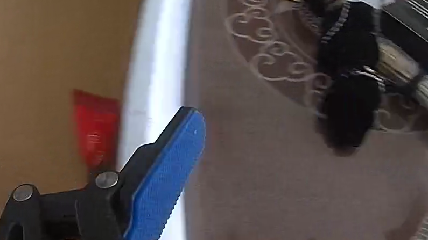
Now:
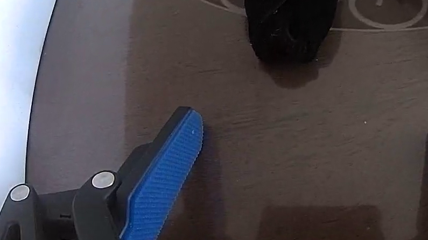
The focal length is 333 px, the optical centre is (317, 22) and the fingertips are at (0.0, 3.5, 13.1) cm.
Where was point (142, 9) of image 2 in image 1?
[257, 104]
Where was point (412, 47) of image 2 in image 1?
[403, 142]
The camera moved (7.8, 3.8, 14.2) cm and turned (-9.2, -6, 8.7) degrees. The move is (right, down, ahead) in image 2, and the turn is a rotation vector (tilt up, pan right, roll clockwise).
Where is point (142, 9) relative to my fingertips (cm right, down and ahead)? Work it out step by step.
Match in image 1: (257, 104)
Lens distortion: too large to triangulate
Depth by eye ≈ 15.8 cm
Right of the camera ≈ -9.2 cm
Down from the camera ≈ -0.7 cm
From the fingertips = (right, down, depth) - fingertips = (-9.2, -0.7, 15.8) - (0.0, 3.5, 13.1) = (-9.2, -4.2, 2.7) cm
Would the fingertips close on that exact spot? no
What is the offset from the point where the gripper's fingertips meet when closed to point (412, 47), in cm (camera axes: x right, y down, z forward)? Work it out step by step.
Match in image 1: (403, 142)
Lens distortion: too large to triangulate
Depth by eye ≈ 14.3 cm
Right of the camera = (x - centre x) · depth / focal length = (412 - 317) · 14.3 / 333 = 4.1 cm
Down from the camera = (y - centre y) · depth / focal length = (47 - 22) · 14.3 / 333 = 1.1 cm
From the fingertips = (right, down, depth) - fingertips = (4.1, 1.1, 14.3) - (0.0, 3.5, 13.1) = (4.1, -2.4, 1.2) cm
Would the fingertips close on that exact spot? no
